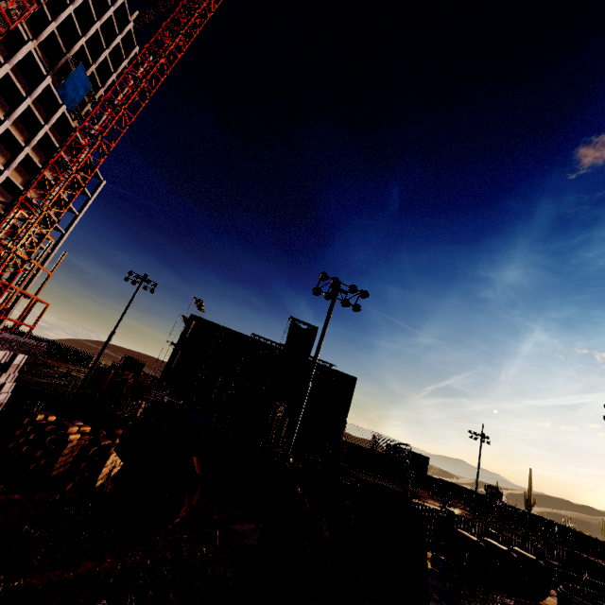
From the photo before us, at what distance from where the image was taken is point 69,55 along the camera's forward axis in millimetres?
43219

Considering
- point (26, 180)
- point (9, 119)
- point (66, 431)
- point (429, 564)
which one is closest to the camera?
point (66, 431)

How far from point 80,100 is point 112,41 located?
13.3 meters

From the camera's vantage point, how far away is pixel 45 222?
49188mm

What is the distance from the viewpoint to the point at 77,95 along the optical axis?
45.0 meters

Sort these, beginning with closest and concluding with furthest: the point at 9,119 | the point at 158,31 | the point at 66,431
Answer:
the point at 66,431, the point at 9,119, the point at 158,31

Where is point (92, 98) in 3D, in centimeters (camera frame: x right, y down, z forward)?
(-3431, -3323, 4934)

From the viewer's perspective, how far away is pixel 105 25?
1960 inches

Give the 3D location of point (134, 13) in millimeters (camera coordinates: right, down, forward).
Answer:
(-31912, -54924, 57531)

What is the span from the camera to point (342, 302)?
16.1 meters

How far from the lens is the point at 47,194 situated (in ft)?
107

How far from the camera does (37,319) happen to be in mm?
47219

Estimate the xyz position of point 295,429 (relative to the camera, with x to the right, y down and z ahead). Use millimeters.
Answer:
(-327, 5861, 13945)

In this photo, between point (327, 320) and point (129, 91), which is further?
point (129, 91)

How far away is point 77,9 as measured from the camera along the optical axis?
44812 mm

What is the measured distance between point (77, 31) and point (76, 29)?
9.2 inches

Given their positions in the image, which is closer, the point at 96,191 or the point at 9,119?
the point at 9,119

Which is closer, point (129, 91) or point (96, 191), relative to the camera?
point (129, 91)

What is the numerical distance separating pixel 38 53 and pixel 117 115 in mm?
17461

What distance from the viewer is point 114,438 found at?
11.3m

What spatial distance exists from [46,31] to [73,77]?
5.04 metres

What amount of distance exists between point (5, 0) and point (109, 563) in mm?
47737

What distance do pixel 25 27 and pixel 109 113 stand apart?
1406 centimetres
